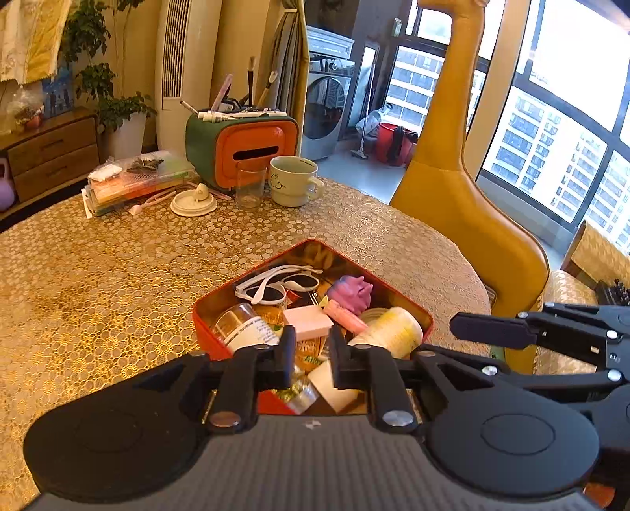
<question>Along the viewing direction, how far away is the spot at (381, 359)?</question>
<answer>about 9.1 centimetres</answer>
<question>Compared with the spot at (91, 174), is the spot at (514, 107) farther from the camera? (yes/no)</question>
<answer>yes</answer>
<question>For this image, determine the depth of the spot at (349, 272).</question>
<answer>about 35.5 centimetres</answer>
<question>Where along the depth axis is the spot at (98, 91), counting from the camera?</question>
<answer>about 108.5 centimetres</answer>
<question>Check which of the spot at (403, 28) and the spot at (110, 291) is farther from the camera.</question>
<answer>the spot at (403, 28)</answer>
